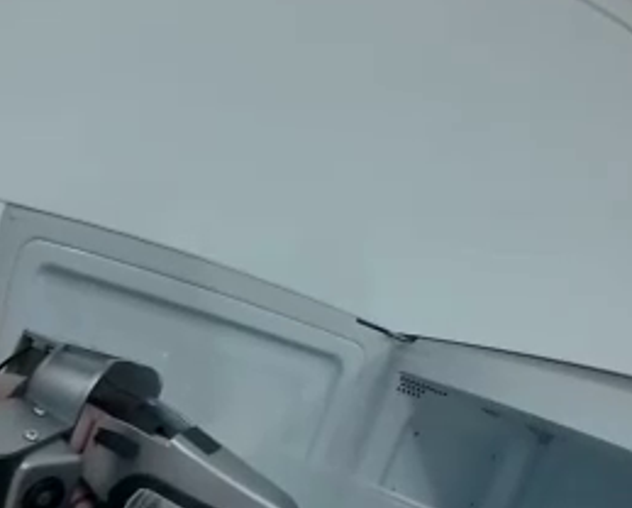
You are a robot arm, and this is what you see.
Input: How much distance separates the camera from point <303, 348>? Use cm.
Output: 30.0
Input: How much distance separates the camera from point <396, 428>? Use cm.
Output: 29.9
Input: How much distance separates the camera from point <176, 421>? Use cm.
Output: 15.6
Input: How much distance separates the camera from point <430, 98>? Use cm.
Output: 76.1
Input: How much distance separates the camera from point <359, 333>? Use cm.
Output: 30.7
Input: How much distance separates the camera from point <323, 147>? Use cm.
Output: 70.6
